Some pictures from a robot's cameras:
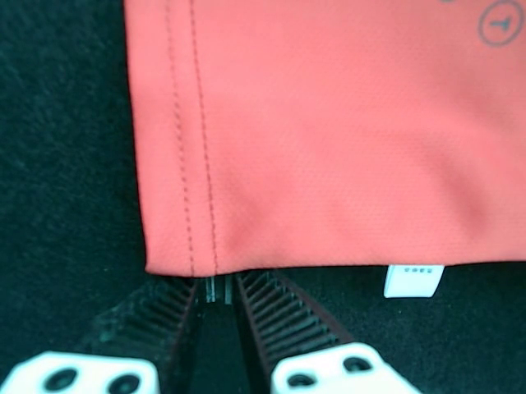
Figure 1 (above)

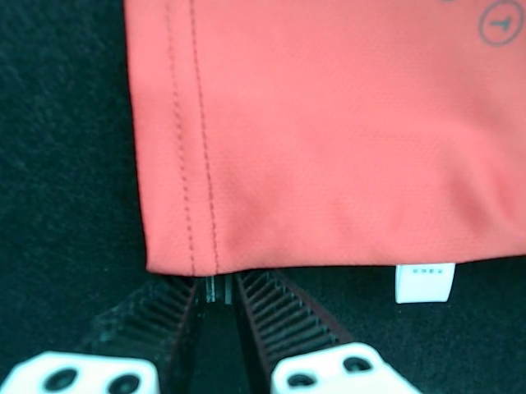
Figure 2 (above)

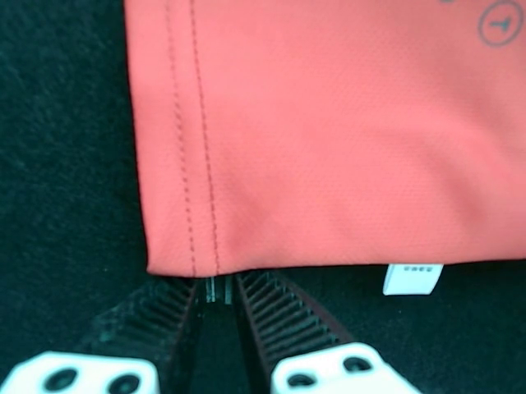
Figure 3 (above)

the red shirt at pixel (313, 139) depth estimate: 4.2 inches
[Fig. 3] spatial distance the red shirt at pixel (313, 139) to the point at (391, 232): 1.4 inches
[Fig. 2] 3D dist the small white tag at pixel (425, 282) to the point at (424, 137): 1.7 inches
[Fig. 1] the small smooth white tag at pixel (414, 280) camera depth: 4.6 inches
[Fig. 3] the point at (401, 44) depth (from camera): 4.2 inches
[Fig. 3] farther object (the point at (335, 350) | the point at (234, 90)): the point at (234, 90)
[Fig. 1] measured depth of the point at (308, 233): 4.3 inches
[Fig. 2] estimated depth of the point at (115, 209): 4.5 inches
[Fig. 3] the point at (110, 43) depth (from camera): 4.2 inches
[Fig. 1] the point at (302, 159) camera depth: 4.2 inches
